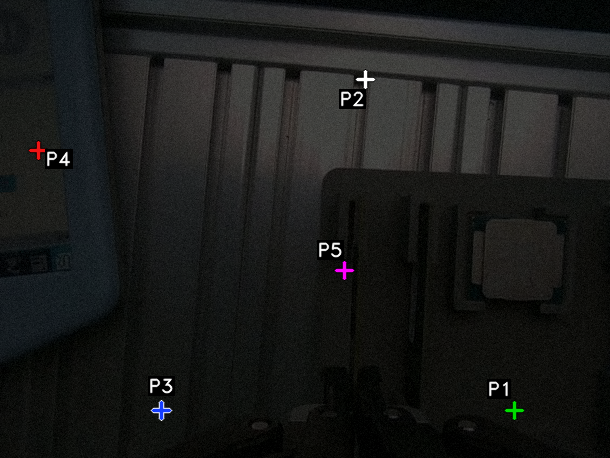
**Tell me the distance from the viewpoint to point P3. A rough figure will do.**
roughly 25 cm

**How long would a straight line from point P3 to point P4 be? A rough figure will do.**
roughly 16 cm

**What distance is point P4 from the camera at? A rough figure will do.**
roughly 22 cm

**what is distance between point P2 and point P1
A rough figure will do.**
roughly 21 cm

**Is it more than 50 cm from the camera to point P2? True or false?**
false

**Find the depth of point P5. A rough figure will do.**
roughly 24 cm

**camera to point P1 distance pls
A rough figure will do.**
roughly 24 cm

